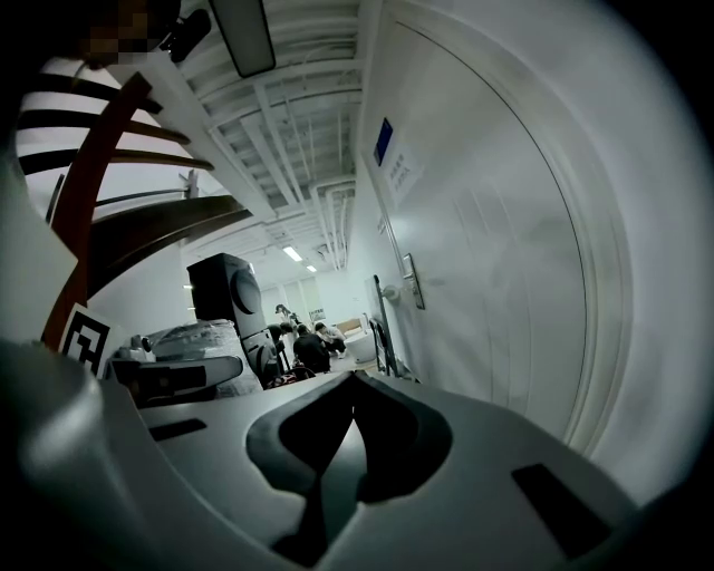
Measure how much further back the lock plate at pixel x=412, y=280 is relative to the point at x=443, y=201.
0.42 m.
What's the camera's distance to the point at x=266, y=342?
1.70 m.
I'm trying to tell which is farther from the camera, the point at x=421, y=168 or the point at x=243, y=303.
The point at x=243, y=303.
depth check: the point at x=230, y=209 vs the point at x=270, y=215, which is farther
The point at x=270, y=215.
